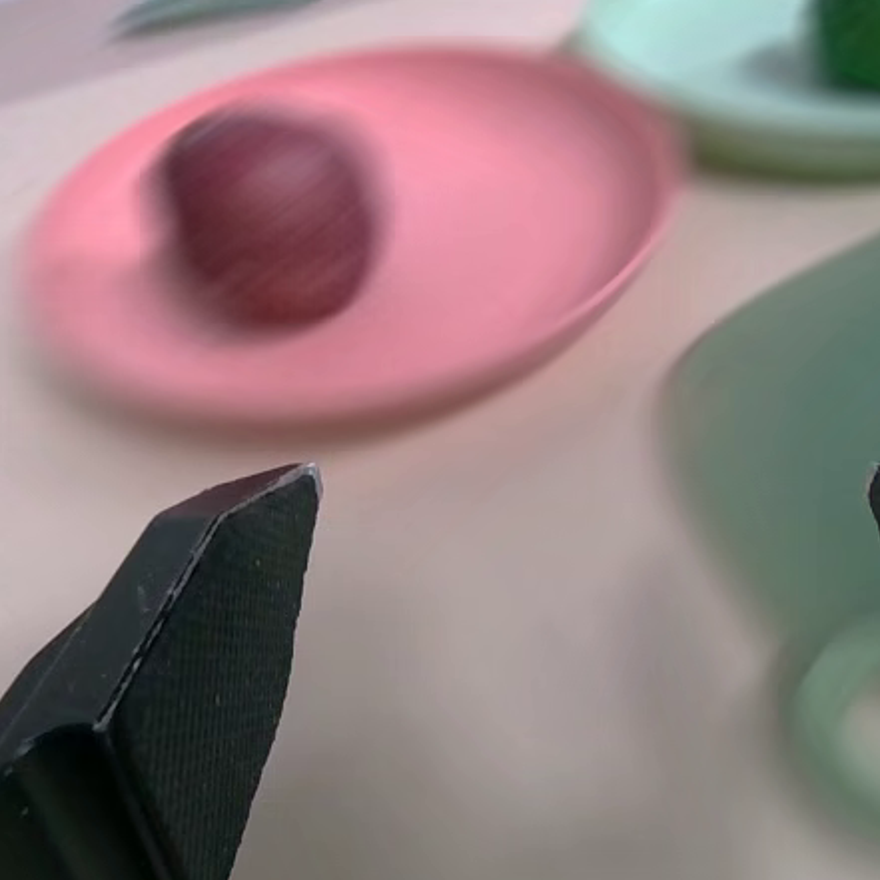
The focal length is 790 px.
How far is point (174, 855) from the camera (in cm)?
6.2
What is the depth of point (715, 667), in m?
0.15
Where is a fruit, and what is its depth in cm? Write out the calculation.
Position in the image: (262, 210)
Edge pixels: (262, 108), (262, 330)
Size in the image = 330 - 108 = 222 px
Real size: about 5.9 cm
Depth = focal length * real size / size in the image = 790 * 5.9 / 222 = 21.0 cm
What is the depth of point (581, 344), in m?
0.22
